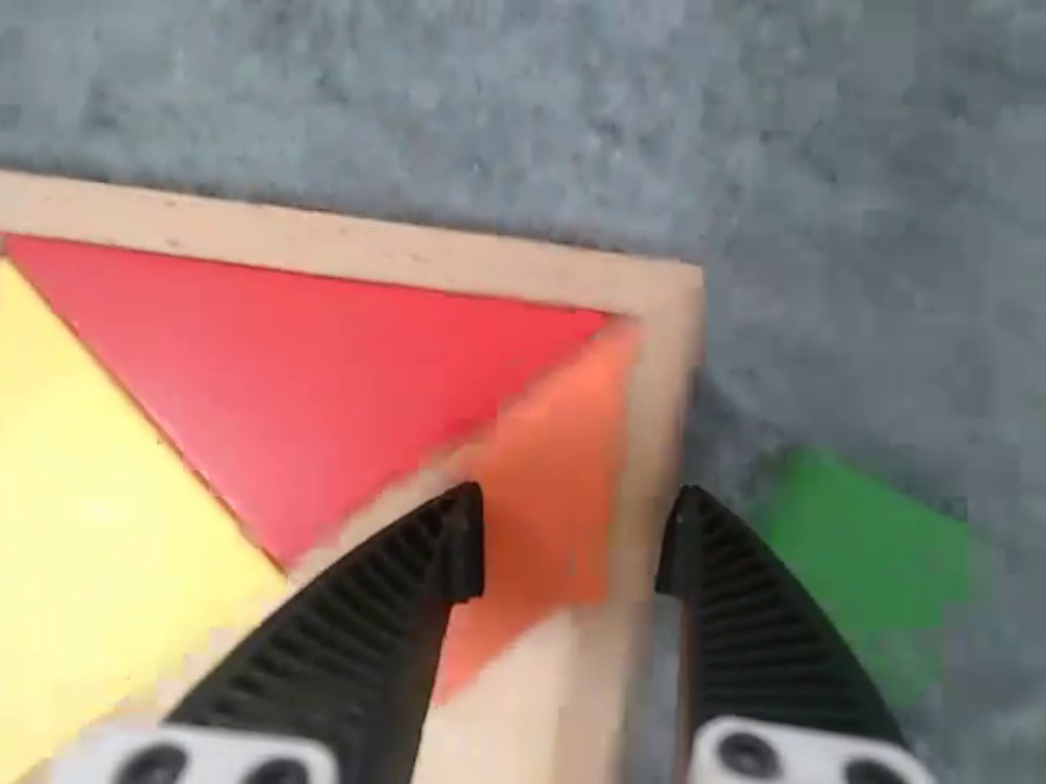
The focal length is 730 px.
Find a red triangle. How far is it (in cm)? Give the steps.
Location: (303, 391)
Edges: (269, 551), (306, 275)
Size in the image = sqrt((306 - 269)^2 + (551 - 275)^2) = 278 px
True size ≈ 4.7 cm
Distance from the camera = focal length * true size / size in the image = 730 * 4.7 / 278 = 12.3 cm
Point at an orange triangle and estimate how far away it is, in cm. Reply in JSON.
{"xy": [546, 458], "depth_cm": 12.7}
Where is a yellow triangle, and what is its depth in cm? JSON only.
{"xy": [125, 562], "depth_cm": 12.3}
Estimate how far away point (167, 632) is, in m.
0.125
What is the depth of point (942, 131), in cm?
13.4
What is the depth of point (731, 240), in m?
0.133
